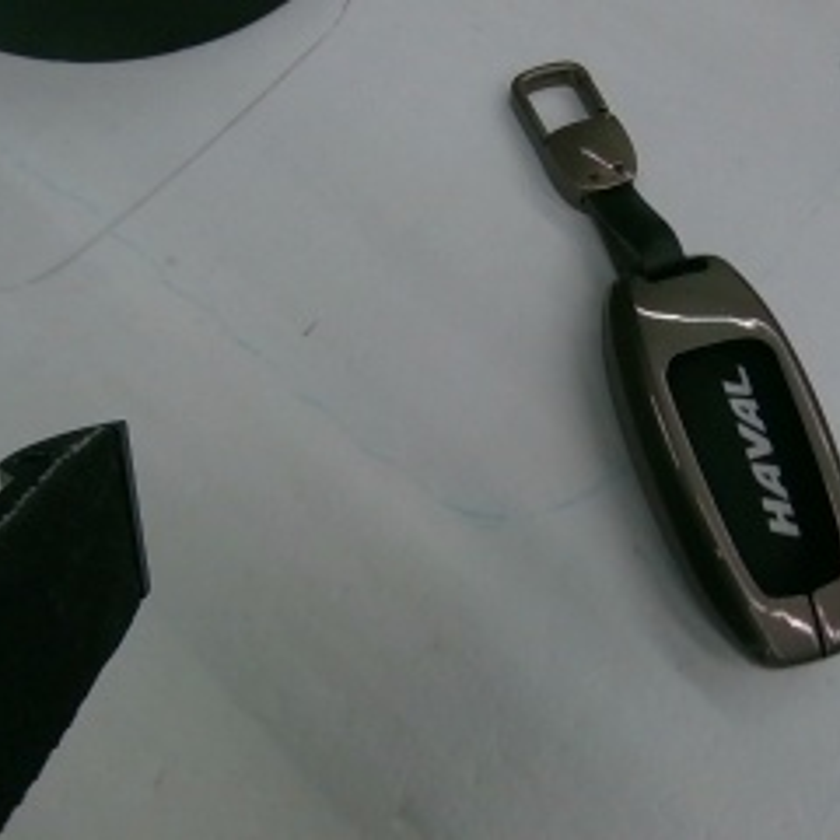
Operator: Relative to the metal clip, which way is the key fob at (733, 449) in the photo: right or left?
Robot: Right
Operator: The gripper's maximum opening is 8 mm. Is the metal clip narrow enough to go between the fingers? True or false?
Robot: False
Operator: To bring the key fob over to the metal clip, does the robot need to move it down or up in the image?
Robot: Up
